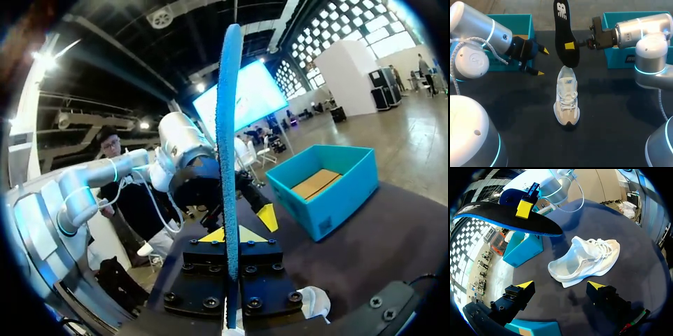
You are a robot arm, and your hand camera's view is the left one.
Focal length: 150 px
Estimate the camera's range to the insole located at (229, 140). -> Depth: 0.06 metres.
Tell which is farther away: the spot at pixel (248, 153) or the spot at pixel (273, 66). -> The spot at pixel (273, 66) is the farther one.
distance camera the spot at pixel (353, 175) -> Estimated at 0.29 metres.
